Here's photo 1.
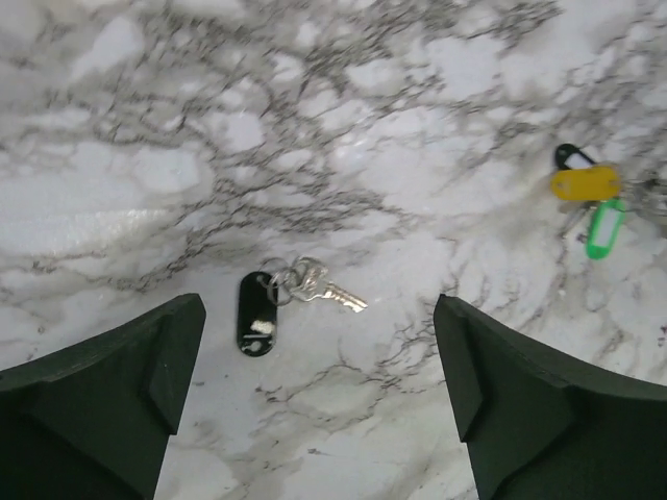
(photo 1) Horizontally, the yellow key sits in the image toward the right.
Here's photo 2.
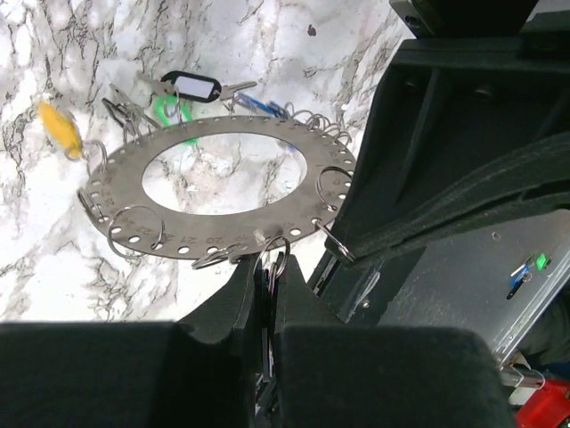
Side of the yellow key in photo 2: left.
